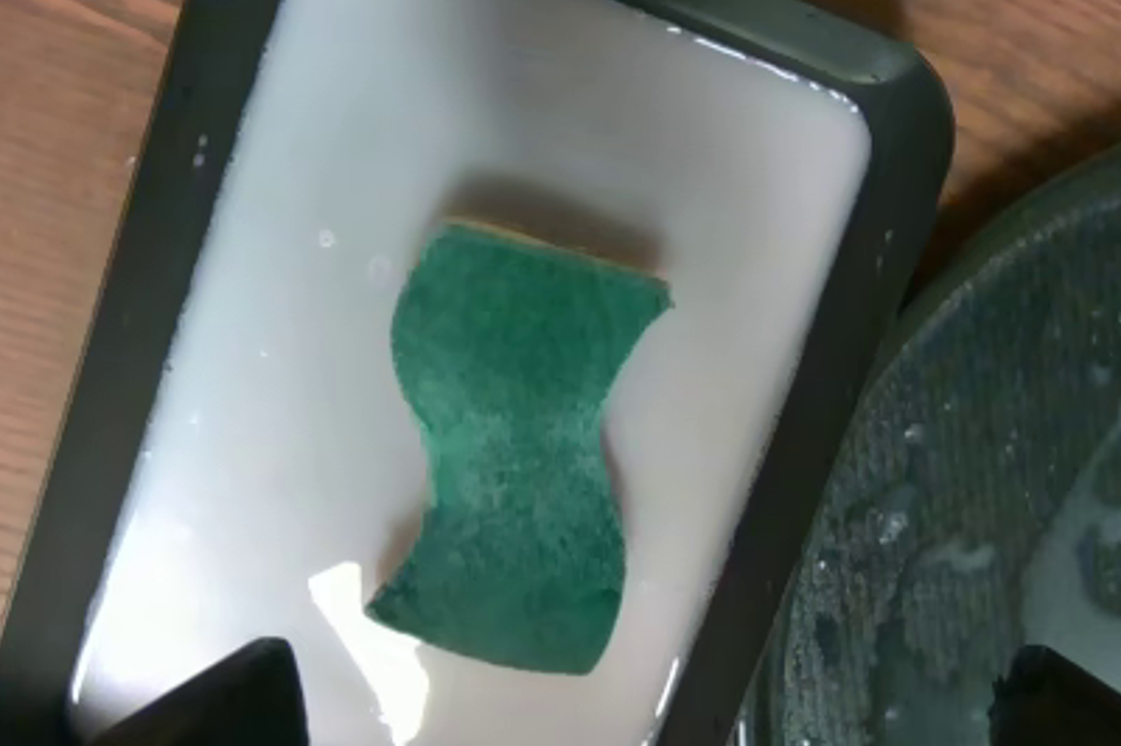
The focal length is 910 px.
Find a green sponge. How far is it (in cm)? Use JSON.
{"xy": [522, 315], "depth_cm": 23.4}
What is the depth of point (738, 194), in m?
0.266
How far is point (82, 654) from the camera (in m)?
0.257
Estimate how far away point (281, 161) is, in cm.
24.7
